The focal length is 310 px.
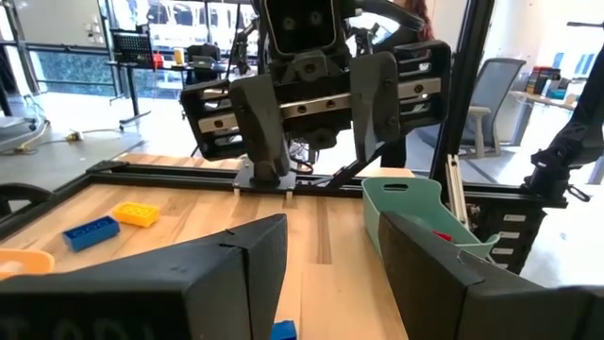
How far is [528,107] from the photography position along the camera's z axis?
3.530 metres

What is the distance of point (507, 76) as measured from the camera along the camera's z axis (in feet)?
7.287

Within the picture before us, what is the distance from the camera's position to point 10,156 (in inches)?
106.46

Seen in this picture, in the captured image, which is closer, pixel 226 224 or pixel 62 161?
pixel 226 224

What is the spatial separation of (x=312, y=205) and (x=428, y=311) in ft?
1.761

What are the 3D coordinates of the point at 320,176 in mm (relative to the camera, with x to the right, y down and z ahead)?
(34, 7, 688)

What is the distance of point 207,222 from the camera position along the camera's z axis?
20.76 inches

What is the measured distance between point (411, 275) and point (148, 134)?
389.7 cm

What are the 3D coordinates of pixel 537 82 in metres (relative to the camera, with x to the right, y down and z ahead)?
(2.584, -1.004, 3.364)

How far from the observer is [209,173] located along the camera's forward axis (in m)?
0.682

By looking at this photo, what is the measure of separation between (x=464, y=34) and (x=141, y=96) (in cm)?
443.3

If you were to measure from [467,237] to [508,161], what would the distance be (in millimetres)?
3430

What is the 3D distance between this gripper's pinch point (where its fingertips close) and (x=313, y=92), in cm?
12.7

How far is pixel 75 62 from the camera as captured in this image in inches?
154.98

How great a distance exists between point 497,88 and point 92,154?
3516mm

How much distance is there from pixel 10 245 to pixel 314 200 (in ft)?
1.593

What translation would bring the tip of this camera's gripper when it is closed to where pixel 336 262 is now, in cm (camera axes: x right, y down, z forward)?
(3.6, 11.2, 34.1)

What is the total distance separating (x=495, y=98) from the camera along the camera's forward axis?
2.253 m

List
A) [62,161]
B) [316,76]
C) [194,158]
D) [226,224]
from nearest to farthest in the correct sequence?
1. [316,76]
2. [226,224]
3. [194,158]
4. [62,161]

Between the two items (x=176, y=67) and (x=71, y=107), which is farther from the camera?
(x=71, y=107)

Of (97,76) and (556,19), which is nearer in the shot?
(556,19)

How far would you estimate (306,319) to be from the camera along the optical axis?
35.3 cm

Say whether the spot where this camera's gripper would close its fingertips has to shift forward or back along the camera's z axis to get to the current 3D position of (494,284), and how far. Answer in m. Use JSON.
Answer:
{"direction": "back", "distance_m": 0.052}

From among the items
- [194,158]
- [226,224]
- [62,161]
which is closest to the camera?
[226,224]

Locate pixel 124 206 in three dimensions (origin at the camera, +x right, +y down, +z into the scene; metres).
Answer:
(-0.311, 0.057, 0.522)

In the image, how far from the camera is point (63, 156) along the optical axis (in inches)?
109.35

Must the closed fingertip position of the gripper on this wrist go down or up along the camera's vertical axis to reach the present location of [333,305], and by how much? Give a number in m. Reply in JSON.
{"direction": "down", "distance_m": 0.144}
